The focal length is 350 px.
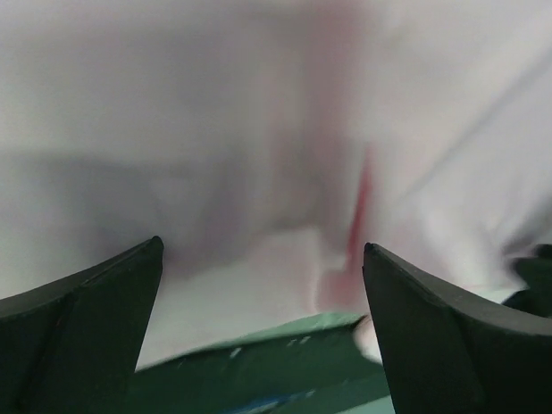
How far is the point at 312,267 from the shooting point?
0.671 feet

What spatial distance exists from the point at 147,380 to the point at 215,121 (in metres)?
0.15

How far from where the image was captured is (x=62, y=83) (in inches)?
4.24

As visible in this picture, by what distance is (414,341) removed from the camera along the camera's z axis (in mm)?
94

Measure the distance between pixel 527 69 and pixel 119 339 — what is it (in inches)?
9.28

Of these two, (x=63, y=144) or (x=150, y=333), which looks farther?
(x=150, y=333)

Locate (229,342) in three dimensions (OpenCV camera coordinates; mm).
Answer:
(-28, 81, 209)

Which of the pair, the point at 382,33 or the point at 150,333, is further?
the point at 150,333

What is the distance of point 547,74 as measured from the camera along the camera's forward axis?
20.1 cm

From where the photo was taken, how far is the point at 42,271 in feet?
0.45

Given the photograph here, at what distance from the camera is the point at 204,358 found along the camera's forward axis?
20.6 centimetres

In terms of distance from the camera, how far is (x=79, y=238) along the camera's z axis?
13.6 centimetres

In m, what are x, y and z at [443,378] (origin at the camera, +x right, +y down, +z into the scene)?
(0.037, 0.038, 0.077)

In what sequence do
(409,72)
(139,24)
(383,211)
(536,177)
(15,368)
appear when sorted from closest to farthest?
1. (15,368)
2. (139,24)
3. (409,72)
4. (383,211)
5. (536,177)

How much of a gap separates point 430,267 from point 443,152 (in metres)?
0.09

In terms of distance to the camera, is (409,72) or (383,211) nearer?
(409,72)

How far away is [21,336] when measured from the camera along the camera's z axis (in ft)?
0.22

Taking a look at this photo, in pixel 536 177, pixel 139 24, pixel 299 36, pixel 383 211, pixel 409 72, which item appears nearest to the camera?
pixel 139 24

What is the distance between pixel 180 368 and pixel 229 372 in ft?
0.11

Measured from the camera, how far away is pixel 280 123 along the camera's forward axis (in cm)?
14.6

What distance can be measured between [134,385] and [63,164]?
135 millimetres

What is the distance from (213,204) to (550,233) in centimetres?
32.8

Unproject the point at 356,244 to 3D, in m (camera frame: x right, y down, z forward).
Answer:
(0.049, 0.022, 0.210)
